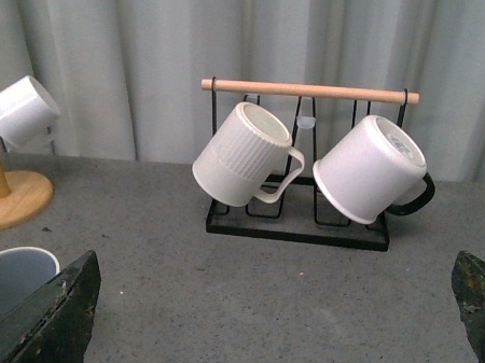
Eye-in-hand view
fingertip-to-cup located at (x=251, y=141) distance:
35.7 cm.
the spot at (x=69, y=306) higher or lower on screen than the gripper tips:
Lower.
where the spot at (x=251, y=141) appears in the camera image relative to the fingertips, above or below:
Above.
